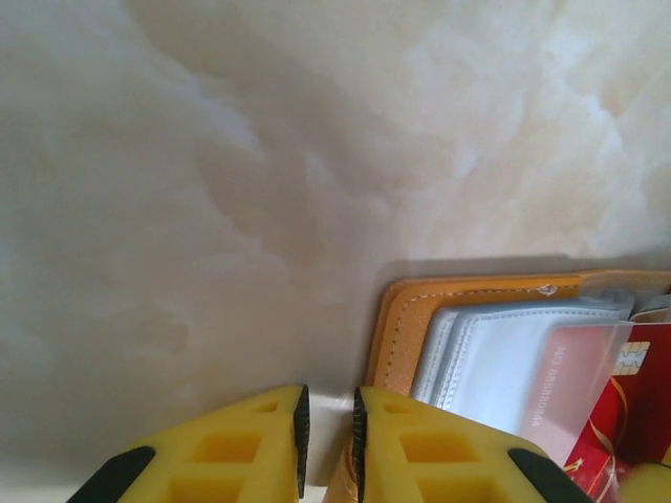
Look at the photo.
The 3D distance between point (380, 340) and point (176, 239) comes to 4.8 centimeters.
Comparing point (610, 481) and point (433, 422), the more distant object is point (610, 481).
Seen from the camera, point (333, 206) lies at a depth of 7.7 centimeters.
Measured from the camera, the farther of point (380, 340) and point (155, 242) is point (380, 340).
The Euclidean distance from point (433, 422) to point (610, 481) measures 10.0 centimeters.
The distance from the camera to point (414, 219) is 8.5 centimeters.
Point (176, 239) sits 6.8 centimeters from the camera.
